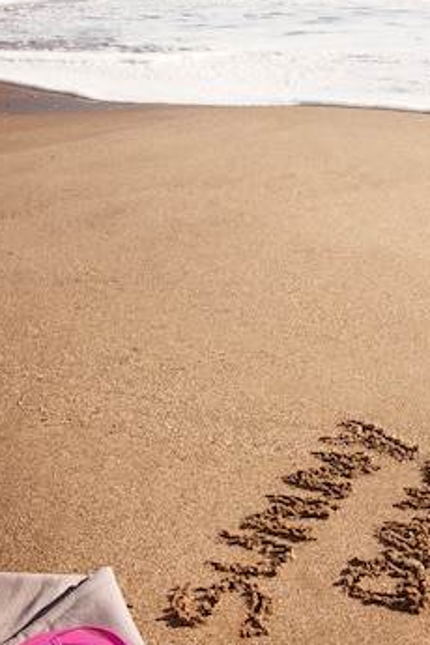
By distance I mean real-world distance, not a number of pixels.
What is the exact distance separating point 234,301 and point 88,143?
196 cm

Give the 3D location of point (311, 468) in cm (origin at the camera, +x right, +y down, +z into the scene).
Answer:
(23, 34, 232)

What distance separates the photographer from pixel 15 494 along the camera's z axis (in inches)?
87.6

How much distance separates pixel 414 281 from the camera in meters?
3.19

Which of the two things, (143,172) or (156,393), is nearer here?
(156,393)

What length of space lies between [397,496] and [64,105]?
166 inches

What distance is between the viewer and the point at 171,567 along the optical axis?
2035mm

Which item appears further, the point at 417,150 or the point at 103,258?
the point at 417,150

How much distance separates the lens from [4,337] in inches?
113

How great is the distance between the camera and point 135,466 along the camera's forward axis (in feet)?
7.63

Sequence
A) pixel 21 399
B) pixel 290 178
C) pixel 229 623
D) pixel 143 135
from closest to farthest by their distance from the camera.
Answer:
pixel 229 623 → pixel 21 399 → pixel 290 178 → pixel 143 135

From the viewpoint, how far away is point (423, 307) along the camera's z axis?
3028 mm

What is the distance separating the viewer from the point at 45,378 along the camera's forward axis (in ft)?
8.75

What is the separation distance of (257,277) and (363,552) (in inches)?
52.3

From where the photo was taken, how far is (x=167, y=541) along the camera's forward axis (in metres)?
2.10

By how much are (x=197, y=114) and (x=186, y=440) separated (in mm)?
3291

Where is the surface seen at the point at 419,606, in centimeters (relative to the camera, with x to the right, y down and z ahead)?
(40, 56, 193)

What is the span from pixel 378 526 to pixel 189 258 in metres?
1.45

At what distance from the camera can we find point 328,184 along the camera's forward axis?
13.2ft

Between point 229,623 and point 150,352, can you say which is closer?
point 229,623

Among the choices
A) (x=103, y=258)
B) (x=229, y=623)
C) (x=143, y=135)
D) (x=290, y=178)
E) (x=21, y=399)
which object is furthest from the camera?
(x=143, y=135)

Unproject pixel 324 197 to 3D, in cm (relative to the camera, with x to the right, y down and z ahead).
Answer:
(43, -50, 389)

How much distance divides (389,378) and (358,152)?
1.99m
